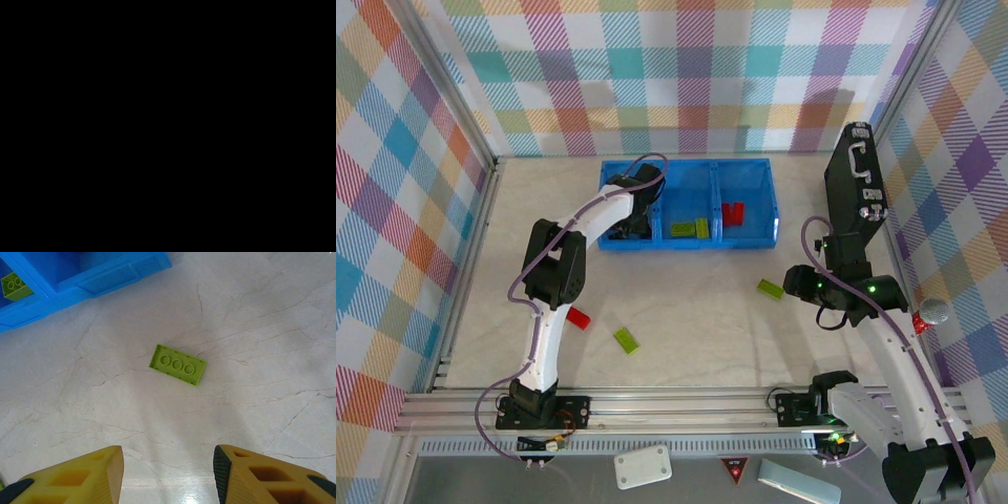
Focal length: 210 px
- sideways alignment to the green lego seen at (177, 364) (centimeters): right by 1.3
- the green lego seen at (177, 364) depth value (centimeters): 25.0
